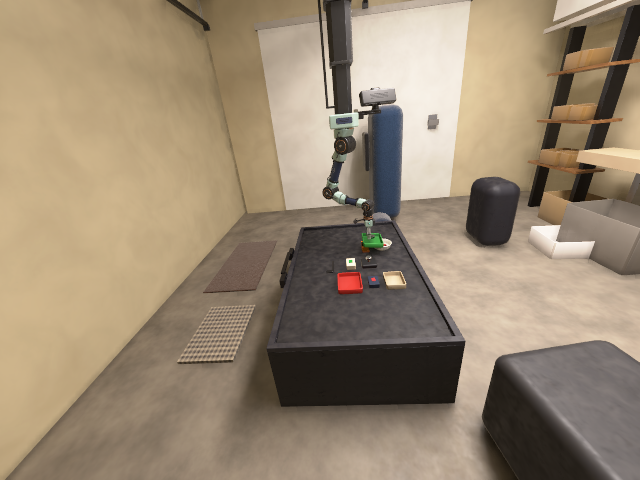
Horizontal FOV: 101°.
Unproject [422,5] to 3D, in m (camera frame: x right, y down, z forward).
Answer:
(1.181, -2.702, 3.054)

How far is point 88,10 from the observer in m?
1.75

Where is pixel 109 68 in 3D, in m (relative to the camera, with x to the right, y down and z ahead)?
(-1.493, -1.216, 1.880)

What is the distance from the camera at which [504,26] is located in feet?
10.33

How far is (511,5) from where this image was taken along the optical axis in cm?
306.5

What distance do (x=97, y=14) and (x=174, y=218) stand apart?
1.51 m

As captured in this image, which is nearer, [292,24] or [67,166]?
[67,166]

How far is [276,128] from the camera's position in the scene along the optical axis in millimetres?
3694

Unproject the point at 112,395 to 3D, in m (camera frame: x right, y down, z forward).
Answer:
(-1.174, 0.880, 1.500)

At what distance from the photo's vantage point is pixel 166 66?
2539 millimetres

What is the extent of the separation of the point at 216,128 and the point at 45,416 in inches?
127.04

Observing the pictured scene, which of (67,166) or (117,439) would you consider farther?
(67,166)

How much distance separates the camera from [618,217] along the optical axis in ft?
7.71

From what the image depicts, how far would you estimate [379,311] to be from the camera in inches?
53.23

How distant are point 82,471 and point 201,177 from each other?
257.7 cm

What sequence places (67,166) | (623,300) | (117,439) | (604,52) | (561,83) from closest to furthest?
1. (117,439)
2. (67,166)
3. (623,300)
4. (604,52)
5. (561,83)

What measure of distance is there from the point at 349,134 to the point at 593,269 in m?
2.21

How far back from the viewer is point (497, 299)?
1.90m

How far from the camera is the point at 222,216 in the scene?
3.52 meters

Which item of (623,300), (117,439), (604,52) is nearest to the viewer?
(117,439)

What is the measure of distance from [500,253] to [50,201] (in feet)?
10.83

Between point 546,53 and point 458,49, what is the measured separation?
3.566 feet
